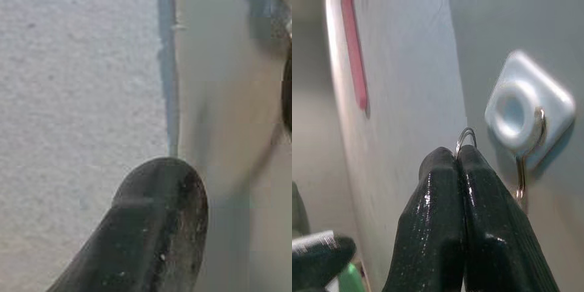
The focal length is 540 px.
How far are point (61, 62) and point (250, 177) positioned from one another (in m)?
0.08

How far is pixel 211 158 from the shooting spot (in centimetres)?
19.3

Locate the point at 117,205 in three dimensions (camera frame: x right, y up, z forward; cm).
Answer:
(-0.4, -0.9, 8.3)

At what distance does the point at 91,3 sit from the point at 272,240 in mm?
106

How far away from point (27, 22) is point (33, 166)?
0.155 ft

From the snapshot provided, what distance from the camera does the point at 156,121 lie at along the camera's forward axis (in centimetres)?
19.2

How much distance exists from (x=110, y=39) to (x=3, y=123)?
4.5 centimetres

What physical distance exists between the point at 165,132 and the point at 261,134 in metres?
0.04

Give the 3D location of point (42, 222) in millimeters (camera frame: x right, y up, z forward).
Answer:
(-34, -26, 197)

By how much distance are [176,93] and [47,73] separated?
0.140ft

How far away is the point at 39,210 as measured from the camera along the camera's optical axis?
0.642 feet

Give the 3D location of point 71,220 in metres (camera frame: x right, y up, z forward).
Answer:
(-0.025, -0.026, 0.197)

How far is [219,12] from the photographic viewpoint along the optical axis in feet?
0.60

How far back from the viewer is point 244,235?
0.651ft

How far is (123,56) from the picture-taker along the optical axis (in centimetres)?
18.7

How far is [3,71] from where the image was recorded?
18.7 cm

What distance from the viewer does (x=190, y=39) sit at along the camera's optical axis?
186mm

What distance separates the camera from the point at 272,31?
0.18 meters
